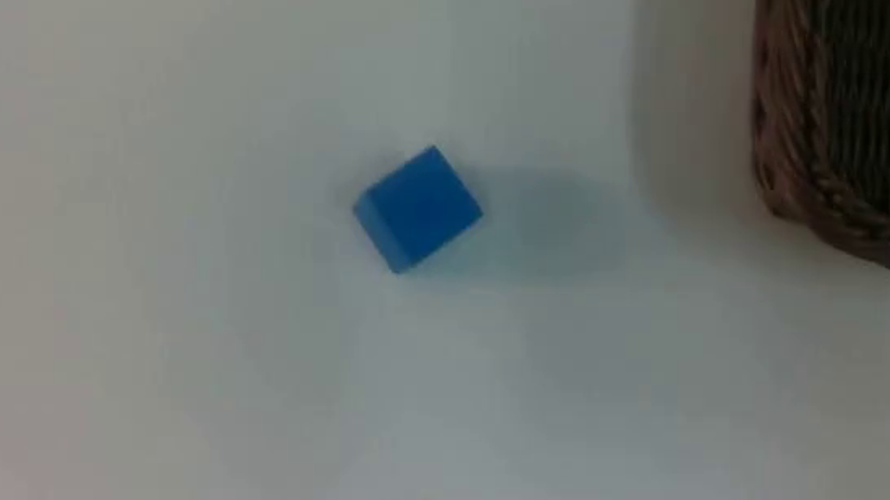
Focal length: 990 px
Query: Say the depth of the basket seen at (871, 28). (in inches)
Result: About 15.6 inches
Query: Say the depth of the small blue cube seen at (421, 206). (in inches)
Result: About 12.6 inches
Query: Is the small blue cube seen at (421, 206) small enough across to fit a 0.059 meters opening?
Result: Yes
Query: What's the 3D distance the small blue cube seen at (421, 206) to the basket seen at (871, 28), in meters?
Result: About 0.205 meters
